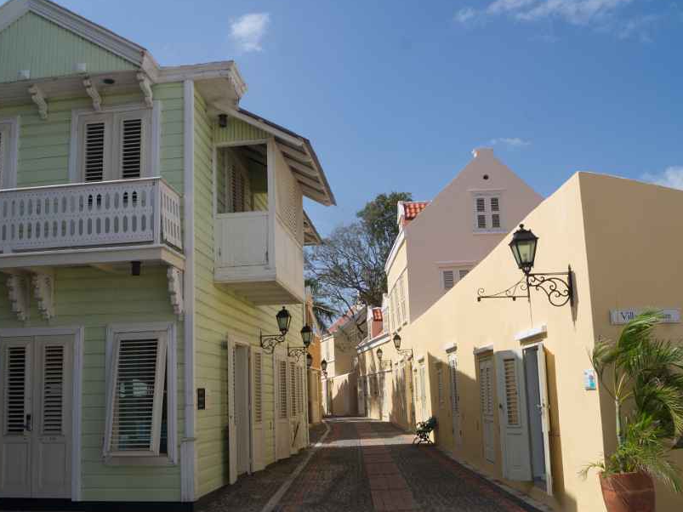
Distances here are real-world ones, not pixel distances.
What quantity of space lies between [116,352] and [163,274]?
4.22 ft

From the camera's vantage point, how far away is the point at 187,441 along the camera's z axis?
9.97 meters

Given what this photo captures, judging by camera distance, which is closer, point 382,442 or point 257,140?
point 257,140

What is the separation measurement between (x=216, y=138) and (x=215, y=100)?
67 cm

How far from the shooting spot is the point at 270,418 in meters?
15.6

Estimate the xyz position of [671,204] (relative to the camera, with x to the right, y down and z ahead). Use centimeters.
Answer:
(351, -55, 781)

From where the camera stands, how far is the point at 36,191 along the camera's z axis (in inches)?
395

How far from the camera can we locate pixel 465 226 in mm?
25028

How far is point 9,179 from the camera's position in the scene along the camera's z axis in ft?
36.4

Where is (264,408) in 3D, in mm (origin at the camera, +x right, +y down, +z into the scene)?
(-1600, 3155, 14873)

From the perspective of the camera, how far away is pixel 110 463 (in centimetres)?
994

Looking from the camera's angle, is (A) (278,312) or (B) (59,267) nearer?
(B) (59,267)

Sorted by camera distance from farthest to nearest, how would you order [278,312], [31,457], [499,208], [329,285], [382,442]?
1. [329,285]
2. [499,208]
3. [382,442]
4. [278,312]
5. [31,457]

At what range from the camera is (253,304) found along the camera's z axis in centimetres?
1464

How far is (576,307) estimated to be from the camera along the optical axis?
7812mm

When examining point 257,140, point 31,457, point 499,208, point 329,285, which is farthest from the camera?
point 329,285

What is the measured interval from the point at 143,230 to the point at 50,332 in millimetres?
2332

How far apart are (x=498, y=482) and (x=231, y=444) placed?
441 cm

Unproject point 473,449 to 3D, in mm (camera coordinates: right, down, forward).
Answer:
(2573, 3780, 14148)

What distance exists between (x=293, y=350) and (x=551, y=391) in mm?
10750

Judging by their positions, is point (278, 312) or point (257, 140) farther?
point (278, 312)

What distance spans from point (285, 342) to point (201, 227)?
24.0 ft

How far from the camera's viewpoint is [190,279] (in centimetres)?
1038
